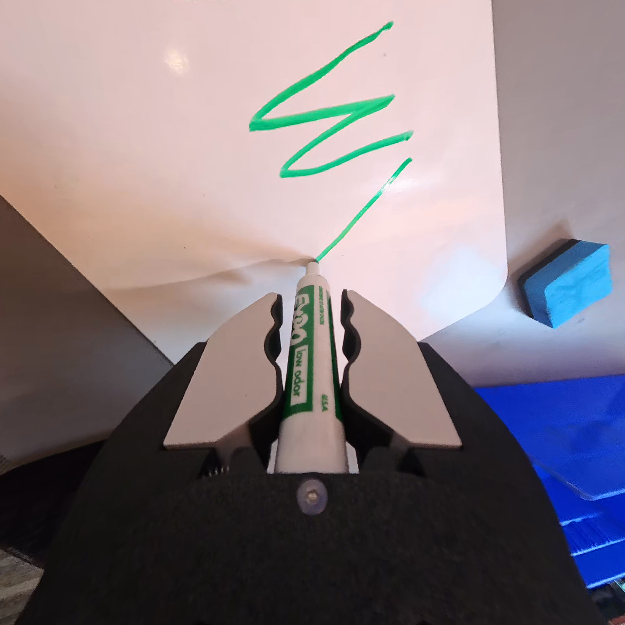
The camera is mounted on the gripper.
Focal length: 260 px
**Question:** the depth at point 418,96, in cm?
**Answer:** 13.0 centimetres

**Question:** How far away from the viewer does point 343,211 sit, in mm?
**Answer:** 147 millimetres

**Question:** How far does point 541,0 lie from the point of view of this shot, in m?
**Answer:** 0.123 metres

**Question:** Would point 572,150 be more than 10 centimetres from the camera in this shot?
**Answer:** yes

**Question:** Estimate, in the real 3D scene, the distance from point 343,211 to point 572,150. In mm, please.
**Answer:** 148 millimetres

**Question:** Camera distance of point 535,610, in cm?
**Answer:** 3.8 centimetres

